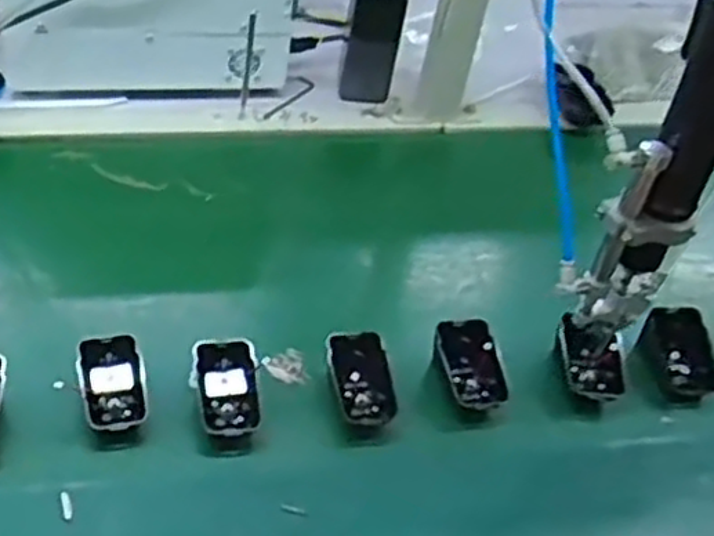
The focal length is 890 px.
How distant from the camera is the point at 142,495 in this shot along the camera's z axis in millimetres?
586

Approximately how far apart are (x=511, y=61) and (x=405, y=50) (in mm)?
124

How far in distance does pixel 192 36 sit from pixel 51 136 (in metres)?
0.178

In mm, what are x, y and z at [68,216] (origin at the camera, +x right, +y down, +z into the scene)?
(-275, -49, 825)

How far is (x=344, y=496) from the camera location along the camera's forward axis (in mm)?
629

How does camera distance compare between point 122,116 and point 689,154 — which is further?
point 122,116

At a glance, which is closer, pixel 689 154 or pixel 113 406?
pixel 689 154

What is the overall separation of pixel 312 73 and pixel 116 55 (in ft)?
0.748

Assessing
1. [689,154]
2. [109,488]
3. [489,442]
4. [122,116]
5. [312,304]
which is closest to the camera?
[689,154]

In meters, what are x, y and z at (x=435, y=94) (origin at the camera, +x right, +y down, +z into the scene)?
(0.086, -0.195, 1.021)

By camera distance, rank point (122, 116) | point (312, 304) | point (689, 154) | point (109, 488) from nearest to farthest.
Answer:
point (689, 154), point (109, 488), point (312, 304), point (122, 116)

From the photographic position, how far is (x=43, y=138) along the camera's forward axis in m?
0.843

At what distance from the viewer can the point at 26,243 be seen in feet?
2.730

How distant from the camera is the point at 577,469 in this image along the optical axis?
684 millimetres

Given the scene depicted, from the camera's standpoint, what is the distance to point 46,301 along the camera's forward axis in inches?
29.70

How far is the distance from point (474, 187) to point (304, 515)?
0.444 metres

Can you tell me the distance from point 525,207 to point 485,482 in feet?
1.203

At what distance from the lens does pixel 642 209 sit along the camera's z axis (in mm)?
545

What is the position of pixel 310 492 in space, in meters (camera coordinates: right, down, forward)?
(-0.034, 0.153, 0.623)

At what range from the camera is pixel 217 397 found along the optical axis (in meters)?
0.649

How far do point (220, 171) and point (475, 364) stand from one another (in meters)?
0.314

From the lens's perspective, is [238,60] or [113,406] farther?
[238,60]

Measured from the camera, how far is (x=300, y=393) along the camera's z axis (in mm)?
683
